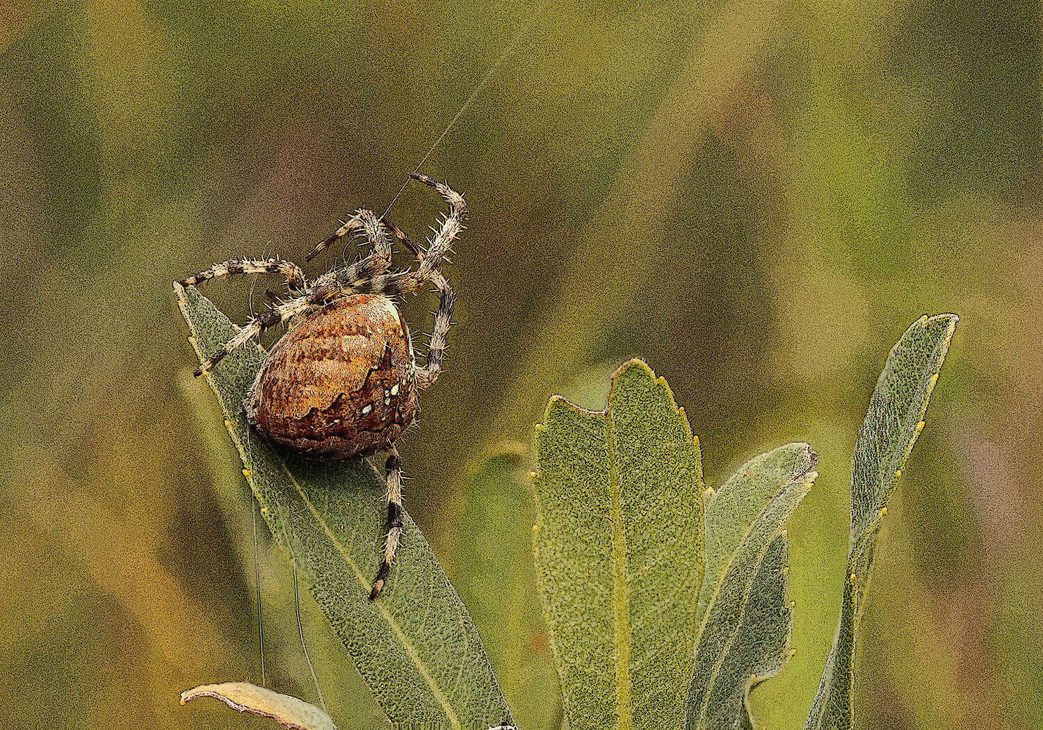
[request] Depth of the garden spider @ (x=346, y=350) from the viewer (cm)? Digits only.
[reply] 9.9
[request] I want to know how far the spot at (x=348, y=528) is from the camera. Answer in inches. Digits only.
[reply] 3.7
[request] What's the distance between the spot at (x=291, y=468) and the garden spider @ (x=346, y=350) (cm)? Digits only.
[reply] 1.0
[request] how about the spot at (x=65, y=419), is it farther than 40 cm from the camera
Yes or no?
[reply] no
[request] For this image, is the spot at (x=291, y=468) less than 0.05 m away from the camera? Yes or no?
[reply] no
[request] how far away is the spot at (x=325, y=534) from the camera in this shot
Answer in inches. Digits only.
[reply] 3.6
